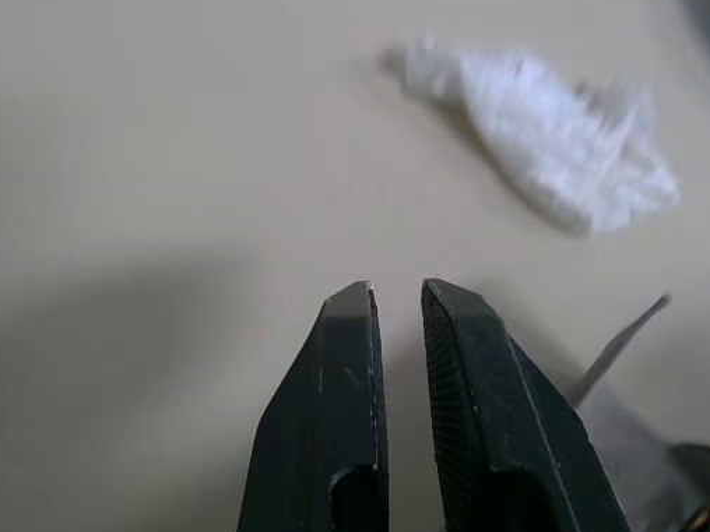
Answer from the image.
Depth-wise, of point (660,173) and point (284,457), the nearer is point (284,457).
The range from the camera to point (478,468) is 2.4 inches.
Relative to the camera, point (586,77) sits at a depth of 9.0 inches.
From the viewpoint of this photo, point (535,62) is 8.3 inches away.
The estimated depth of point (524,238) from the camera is 7.4 inches.
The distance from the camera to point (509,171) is 7.8 inches.
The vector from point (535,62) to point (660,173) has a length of 2.6 inches.
